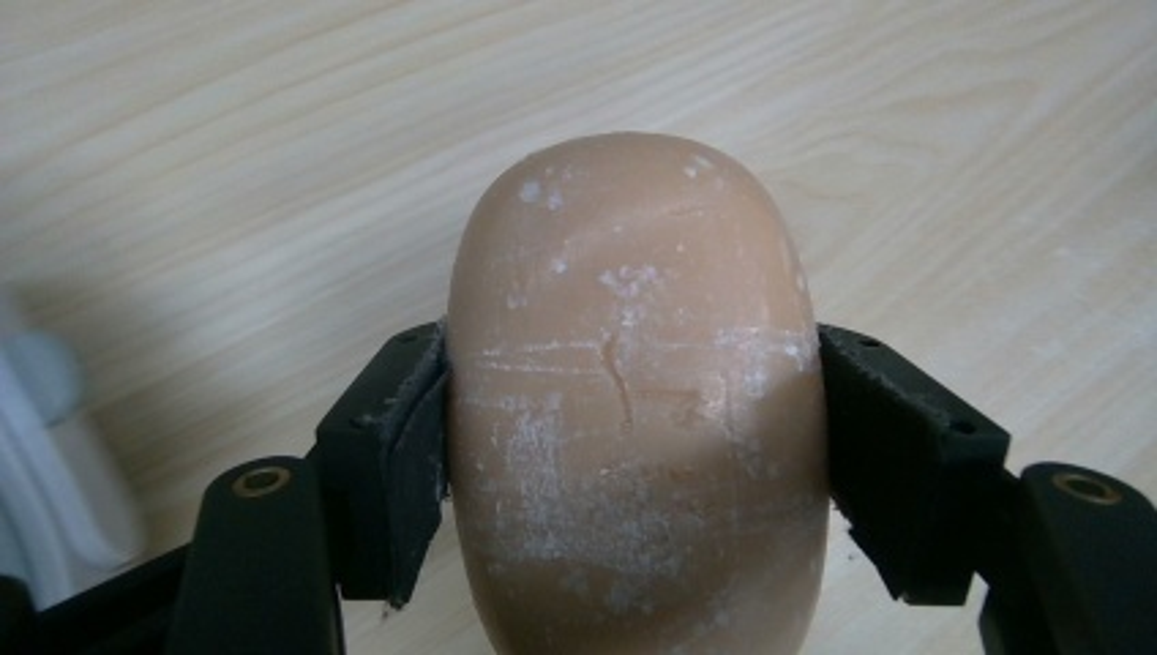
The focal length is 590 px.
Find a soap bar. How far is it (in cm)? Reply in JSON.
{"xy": [637, 394], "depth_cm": 7.6}
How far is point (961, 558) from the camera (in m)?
0.070
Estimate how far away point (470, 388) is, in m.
0.081
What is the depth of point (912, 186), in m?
0.214
